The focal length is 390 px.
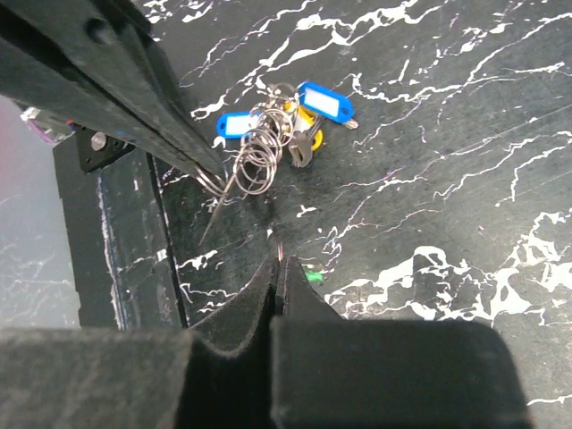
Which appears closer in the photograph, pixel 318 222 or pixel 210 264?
pixel 318 222

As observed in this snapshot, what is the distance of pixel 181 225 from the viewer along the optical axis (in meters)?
0.351

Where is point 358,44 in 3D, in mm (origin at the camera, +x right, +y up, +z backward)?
(57, 133, -302)

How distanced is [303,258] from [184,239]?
11.6cm

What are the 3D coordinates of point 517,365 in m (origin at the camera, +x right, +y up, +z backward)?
(0.139, -0.091, -0.225)

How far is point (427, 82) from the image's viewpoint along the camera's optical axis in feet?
0.900

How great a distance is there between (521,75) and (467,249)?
0.120 metres

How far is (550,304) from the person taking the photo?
0.731 feet

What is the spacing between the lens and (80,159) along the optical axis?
416 millimetres

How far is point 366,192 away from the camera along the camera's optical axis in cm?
28.1

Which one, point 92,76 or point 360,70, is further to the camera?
point 360,70

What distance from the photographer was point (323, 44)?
316 millimetres

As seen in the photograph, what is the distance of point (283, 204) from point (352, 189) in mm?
57

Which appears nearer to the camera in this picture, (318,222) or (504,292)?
(504,292)

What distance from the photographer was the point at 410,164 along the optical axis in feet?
0.888

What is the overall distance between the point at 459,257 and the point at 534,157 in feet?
0.256

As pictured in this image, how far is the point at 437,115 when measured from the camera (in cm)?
26.8

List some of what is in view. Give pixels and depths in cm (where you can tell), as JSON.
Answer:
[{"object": "keyring", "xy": [256, 161]}, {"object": "yellow-headed key", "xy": [311, 136], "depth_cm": 29.8}]
